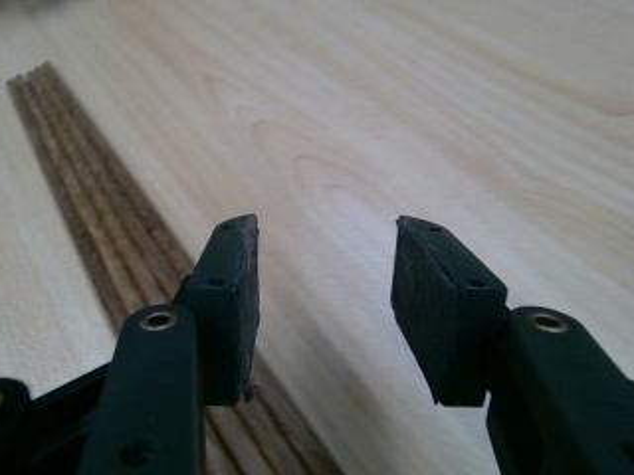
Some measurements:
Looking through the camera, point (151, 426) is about 5.0 centimeters away.
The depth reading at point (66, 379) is 12.9 centimeters.
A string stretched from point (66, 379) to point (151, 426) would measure 10.0 centimeters.
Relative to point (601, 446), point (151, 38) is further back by 19.0 centimeters.
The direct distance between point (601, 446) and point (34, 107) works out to 25.2 centimeters.
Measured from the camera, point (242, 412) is 12.4 centimeters away.
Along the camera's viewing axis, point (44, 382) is 12.8 centimeters out.
